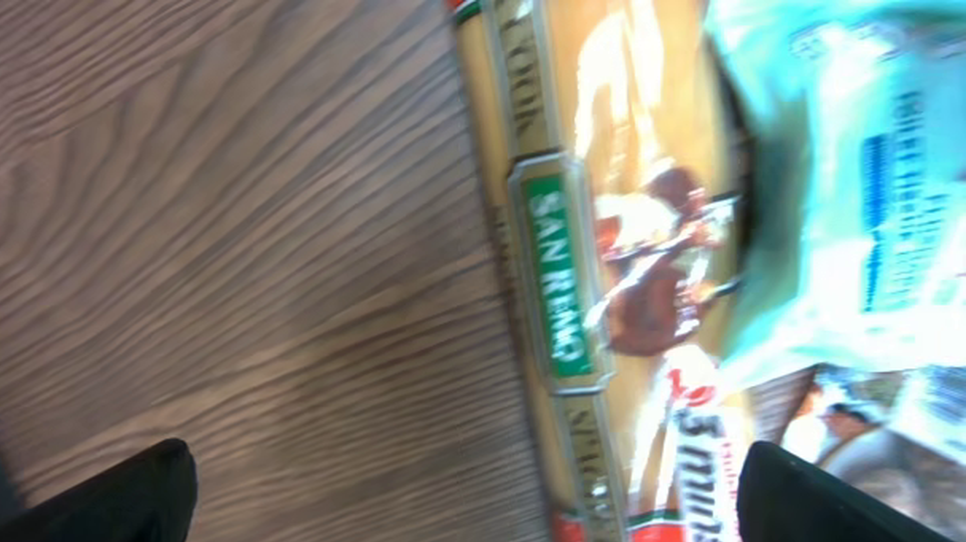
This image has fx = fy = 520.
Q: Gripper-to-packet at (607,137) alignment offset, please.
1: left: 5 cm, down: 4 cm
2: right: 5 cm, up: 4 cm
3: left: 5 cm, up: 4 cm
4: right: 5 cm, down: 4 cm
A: 2
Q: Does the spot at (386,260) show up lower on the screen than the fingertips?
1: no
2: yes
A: 1
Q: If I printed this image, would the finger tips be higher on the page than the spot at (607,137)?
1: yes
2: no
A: 2
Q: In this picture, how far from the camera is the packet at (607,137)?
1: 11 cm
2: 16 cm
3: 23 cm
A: 2
